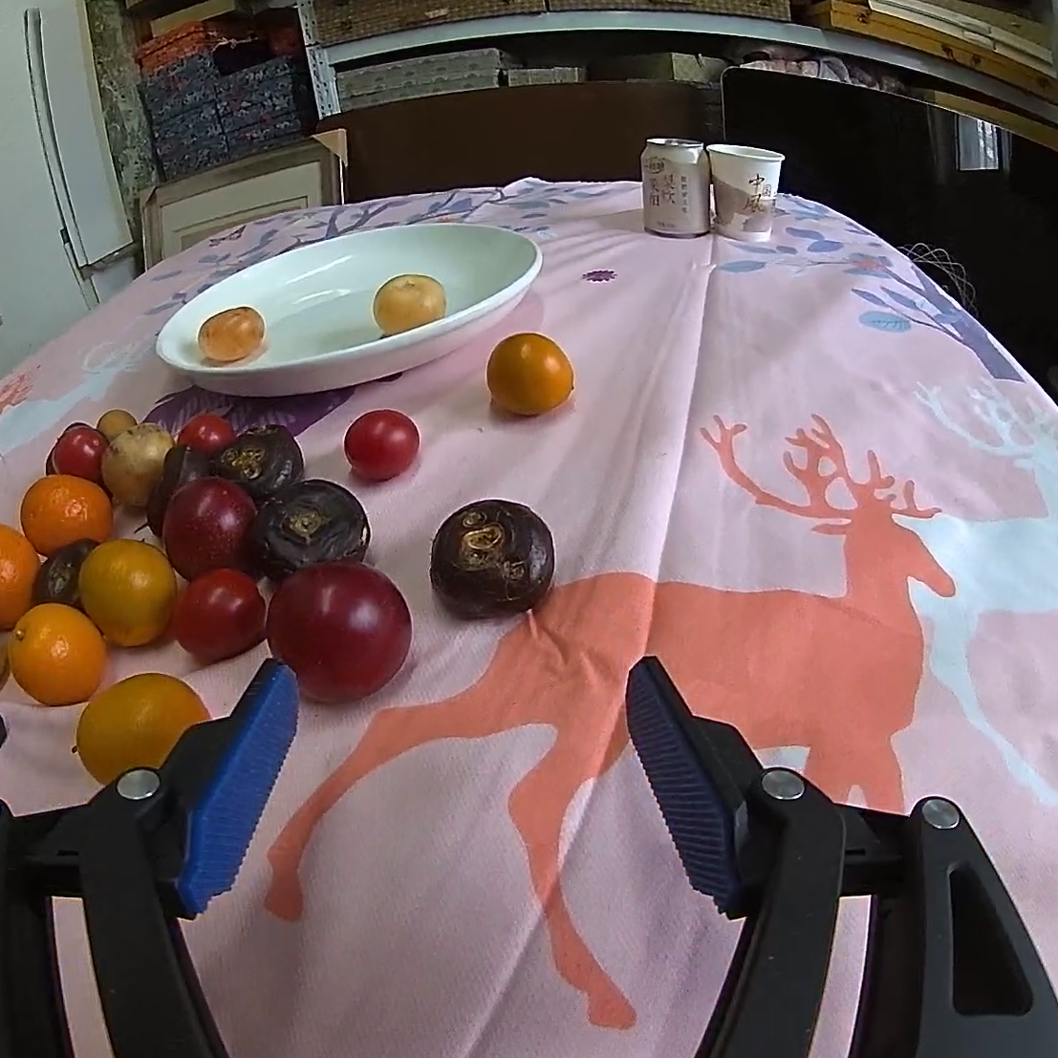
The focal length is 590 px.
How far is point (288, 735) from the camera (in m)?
0.109
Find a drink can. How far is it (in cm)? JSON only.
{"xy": [675, 184], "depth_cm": 43.7}
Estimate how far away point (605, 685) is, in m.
0.153
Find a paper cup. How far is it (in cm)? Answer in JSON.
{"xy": [744, 189], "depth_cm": 41.3}
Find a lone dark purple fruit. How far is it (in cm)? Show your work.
Position in the image: (491, 557)
Opposite edges: (430, 566), (554, 552)
Size in pixels = √((554 - 430)² + (566 - 552)²) = 125 px
Actual size ≈ 3.8 cm
Distance = focal length × actual size / size in pixels = 590 × 3.8 / 125 = 17.9 cm
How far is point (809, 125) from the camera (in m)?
0.826
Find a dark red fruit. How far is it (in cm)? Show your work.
Position in the image: (338, 616)
Opposite edges: (300, 571), (381, 688)
Size in pixels = √((381 - 300)² + (688 - 571)²) = 142 px
Actual size ≈ 3.9 cm
Distance = focal length × actual size / size in pixels = 590 × 3.9 / 142 = 16.2 cm
